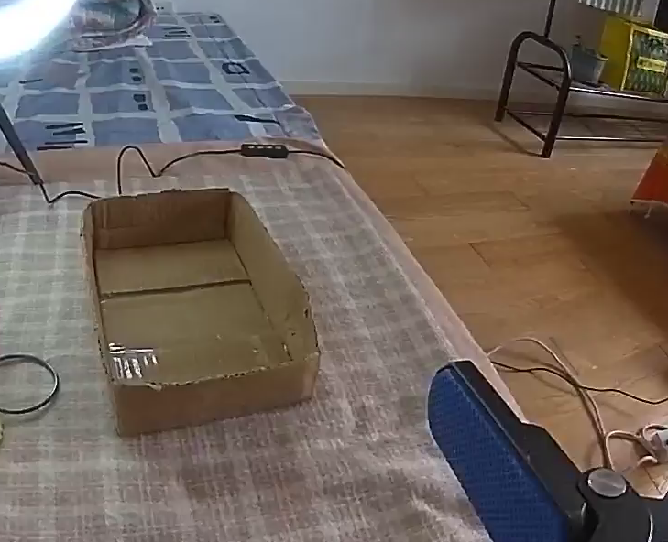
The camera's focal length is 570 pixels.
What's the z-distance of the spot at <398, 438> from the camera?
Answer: ~46.3 centimeters
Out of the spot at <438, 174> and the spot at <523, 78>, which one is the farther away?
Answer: The spot at <523, 78>
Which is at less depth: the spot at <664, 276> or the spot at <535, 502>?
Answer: The spot at <535, 502>
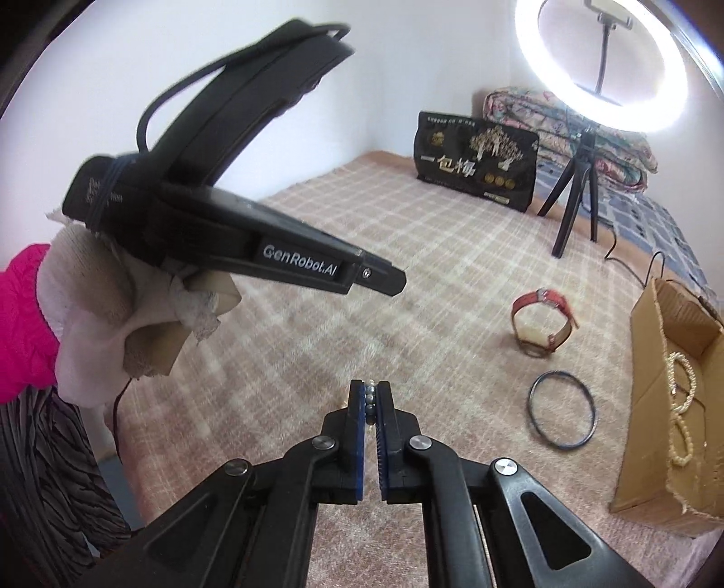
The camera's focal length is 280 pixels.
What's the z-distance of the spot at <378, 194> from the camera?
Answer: ~45.5 centimeters
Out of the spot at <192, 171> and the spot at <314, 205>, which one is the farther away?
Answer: The spot at <314, 205>
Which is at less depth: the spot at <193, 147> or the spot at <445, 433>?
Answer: The spot at <193, 147>
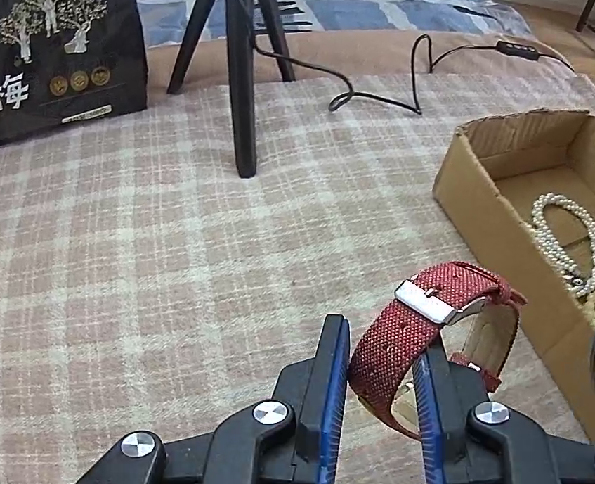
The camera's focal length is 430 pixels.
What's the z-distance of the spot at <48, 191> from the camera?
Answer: ~30.0 centimeters
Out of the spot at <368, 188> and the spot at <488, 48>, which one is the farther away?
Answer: The spot at <488, 48>
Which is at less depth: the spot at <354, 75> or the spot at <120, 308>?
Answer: The spot at <120, 308>
